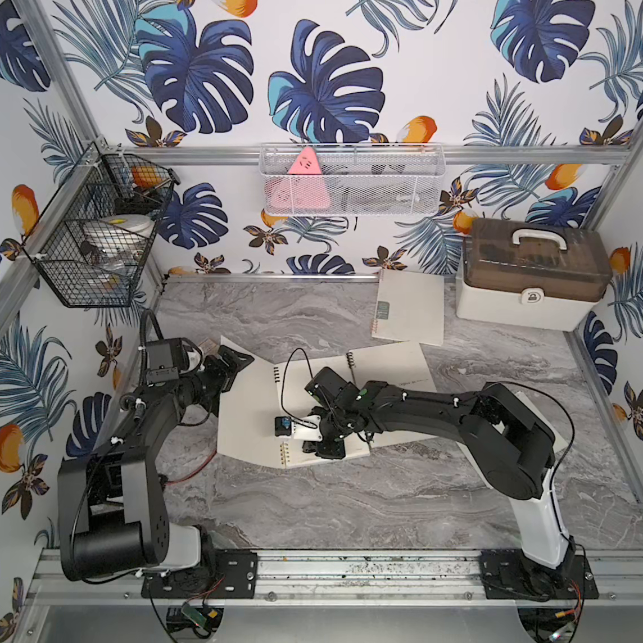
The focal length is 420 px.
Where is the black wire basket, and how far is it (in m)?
(93, 244), 0.830 m
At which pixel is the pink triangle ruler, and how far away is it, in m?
(304, 188), 0.887 m
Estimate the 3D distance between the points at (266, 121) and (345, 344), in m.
0.55
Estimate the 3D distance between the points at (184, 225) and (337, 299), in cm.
46.4
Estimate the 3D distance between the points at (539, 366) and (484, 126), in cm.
58.4
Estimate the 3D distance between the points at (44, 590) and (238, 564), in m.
0.34
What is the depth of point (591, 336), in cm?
112.2
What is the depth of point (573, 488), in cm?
86.2
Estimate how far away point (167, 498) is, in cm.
85.0
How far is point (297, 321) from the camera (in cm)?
114.4
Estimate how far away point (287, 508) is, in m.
0.84
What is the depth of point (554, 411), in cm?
97.1
